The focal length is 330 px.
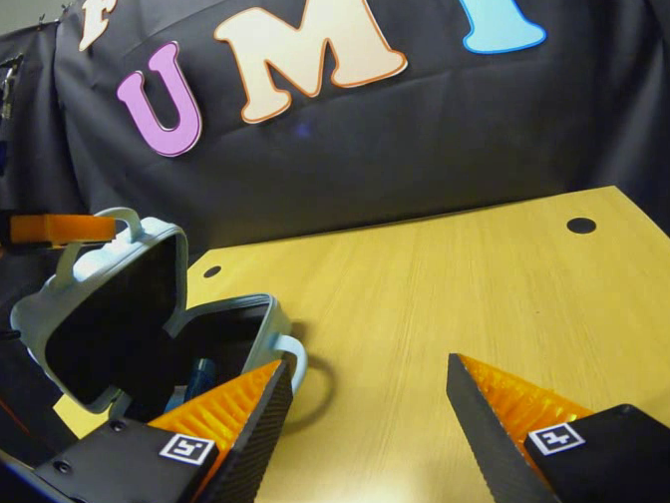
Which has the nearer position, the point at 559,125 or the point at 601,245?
the point at 601,245

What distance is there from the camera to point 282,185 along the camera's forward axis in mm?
751

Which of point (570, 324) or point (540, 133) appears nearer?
point (570, 324)

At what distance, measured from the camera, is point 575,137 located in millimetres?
515

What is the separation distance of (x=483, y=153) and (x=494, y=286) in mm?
340

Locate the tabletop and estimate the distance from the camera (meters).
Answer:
[485,310], 0.420 meters

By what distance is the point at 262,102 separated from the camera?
639 millimetres

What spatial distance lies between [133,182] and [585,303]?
1.167m

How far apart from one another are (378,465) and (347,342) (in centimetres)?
21.9

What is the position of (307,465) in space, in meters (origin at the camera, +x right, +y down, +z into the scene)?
(-0.039, 0.284, 0.294)

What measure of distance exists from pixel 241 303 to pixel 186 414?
1.354 feet

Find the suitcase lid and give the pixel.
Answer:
[111, 300]

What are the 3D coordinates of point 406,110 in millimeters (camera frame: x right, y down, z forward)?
(143, -328, 587)

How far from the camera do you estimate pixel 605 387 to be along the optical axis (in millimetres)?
233

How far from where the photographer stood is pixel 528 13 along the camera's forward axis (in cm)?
38.3

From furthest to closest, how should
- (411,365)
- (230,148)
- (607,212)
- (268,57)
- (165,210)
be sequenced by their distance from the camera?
(165,210) → (230,148) → (268,57) → (607,212) → (411,365)

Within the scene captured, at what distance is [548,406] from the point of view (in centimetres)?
8.4

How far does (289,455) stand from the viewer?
0.313 m

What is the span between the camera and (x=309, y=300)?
57.9 cm
